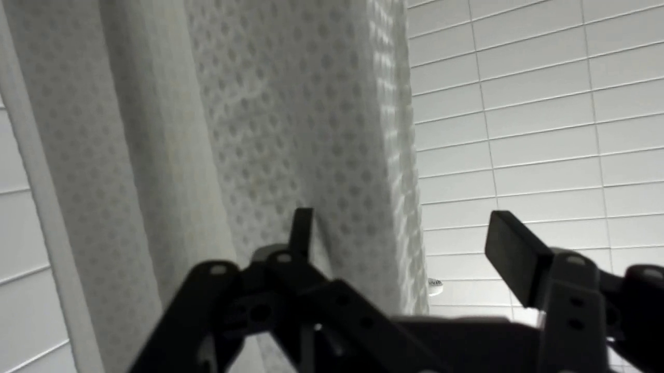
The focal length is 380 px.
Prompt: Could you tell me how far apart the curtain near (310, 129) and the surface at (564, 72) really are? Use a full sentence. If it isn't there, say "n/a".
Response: Measured point to point, the curtain near (310, 129) and the surface at (564, 72) are 986 mm apart.

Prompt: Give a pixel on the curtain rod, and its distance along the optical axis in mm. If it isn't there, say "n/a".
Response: n/a

